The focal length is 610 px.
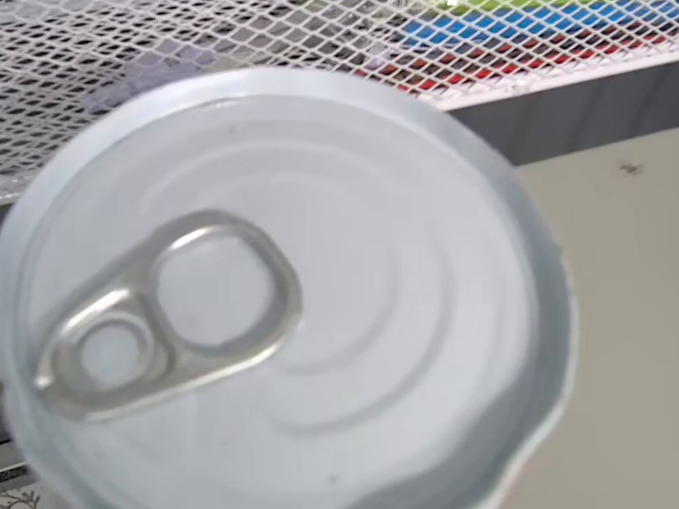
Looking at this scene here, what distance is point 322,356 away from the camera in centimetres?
7.5

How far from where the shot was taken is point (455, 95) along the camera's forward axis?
0.21 m

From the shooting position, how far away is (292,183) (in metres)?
0.09

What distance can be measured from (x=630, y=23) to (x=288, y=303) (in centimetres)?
20.1

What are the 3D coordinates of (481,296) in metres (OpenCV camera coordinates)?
(0.018, 0.005, 0.082)

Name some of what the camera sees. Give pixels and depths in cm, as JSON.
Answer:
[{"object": "pink-labelled can", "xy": [281, 334], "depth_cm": 7.4}]

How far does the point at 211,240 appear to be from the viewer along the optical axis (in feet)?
0.27

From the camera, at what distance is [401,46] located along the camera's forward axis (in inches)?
8.10

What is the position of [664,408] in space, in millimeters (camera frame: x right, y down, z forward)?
(72, 32, 147)

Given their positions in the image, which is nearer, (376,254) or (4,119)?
(376,254)

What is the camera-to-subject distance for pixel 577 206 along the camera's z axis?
182 millimetres

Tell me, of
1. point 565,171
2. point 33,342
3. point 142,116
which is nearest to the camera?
point 33,342

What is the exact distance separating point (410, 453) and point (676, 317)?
120 mm

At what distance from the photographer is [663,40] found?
0.23m

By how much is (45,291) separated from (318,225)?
0.04 meters

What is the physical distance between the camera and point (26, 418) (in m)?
0.07

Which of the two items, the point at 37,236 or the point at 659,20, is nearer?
the point at 37,236

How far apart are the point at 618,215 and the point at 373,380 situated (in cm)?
13.2
